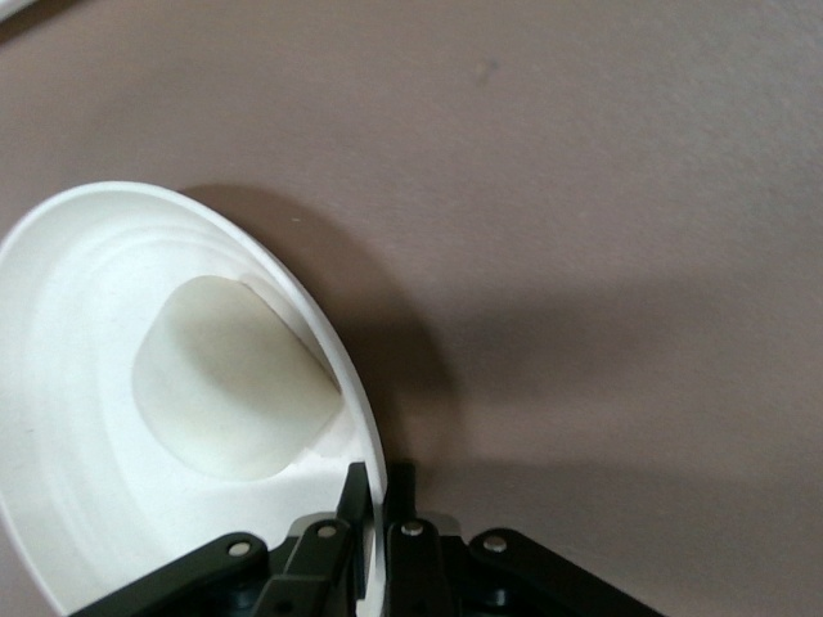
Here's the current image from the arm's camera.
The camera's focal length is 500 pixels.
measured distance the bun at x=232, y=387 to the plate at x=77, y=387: 0.106 m
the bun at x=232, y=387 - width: 0.070 m
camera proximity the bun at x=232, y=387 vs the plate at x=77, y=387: The bun
